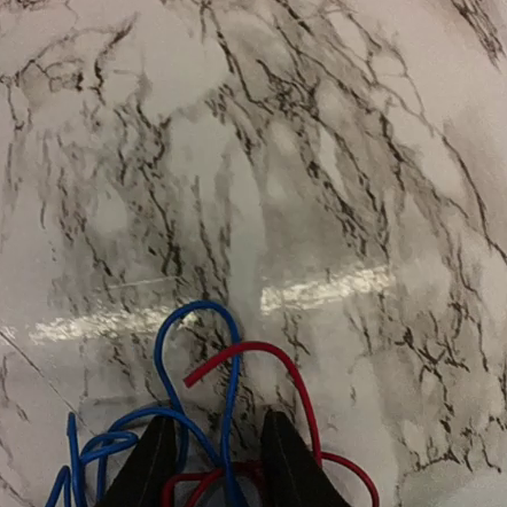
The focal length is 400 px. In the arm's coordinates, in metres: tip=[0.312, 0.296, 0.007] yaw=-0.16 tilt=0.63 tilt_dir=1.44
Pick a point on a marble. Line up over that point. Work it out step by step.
Marble: at (338, 149)
Going straight down, the gripper lands at: (221, 431)
Gap right in the image ~ 0.034 m
Gap up in the image ~ 0.076 m
Image right, in the arm's axes = (cos(yaw), sin(yaw)) = (cos(-0.16), sin(-0.16)) = (0.987, -0.159)
Image up, in the arm's axes = (-sin(yaw), cos(yaw)) = (0.159, 0.987)
Move = gap right * image right + gap up * image up = 0.034 * (0.987, -0.159) + 0.076 * (0.159, 0.987) = (0.046, 0.070) m
Goal = tip + move = (0.312, 0.296) + (0.046, 0.070) = (0.358, 0.366) m
Distance to move = sqrt(0.046**2 + 0.070**2) = 0.084 m
Lined up already (within 0.02 m)? 0.084 >= 0.02, so no
